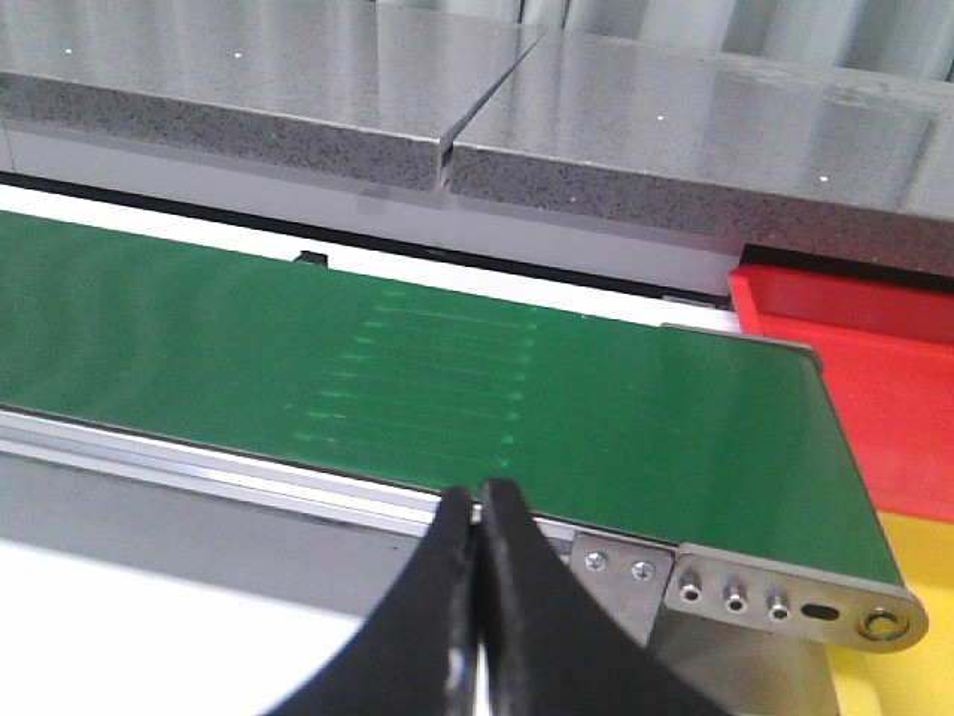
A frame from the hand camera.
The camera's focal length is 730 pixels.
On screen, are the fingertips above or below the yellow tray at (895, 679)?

Above.

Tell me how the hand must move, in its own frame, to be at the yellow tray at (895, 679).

16.2 centimeters to the right, then 15.6 centimeters down, then 12.9 centimeters forward.

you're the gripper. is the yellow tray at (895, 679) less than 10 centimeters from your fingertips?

Nope.

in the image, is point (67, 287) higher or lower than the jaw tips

Higher.

